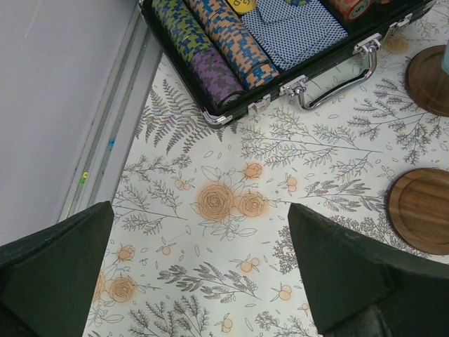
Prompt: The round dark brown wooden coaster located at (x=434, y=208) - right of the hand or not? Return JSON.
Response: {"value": true}

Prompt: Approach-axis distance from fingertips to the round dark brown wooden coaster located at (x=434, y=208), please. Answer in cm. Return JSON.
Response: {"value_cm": 8.7}

